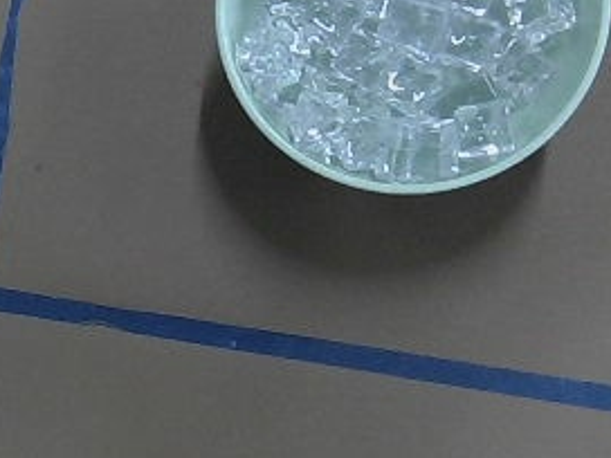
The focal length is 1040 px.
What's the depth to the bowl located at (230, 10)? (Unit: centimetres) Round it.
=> About 38cm.
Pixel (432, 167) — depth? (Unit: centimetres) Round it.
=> About 39cm.
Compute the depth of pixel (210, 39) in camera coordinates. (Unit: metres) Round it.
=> About 0.43m.
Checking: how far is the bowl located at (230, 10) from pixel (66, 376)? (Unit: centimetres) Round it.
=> About 16cm.
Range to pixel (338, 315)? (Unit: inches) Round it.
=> About 16in.
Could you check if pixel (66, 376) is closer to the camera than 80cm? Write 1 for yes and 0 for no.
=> 1
